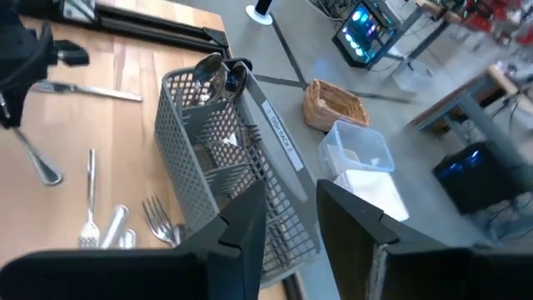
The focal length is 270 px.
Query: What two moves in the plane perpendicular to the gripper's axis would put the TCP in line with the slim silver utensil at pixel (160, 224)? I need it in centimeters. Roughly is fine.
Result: It's 17 cm left and 19 cm down.
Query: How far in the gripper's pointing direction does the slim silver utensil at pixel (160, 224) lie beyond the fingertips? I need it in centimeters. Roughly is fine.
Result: 24 cm ahead.
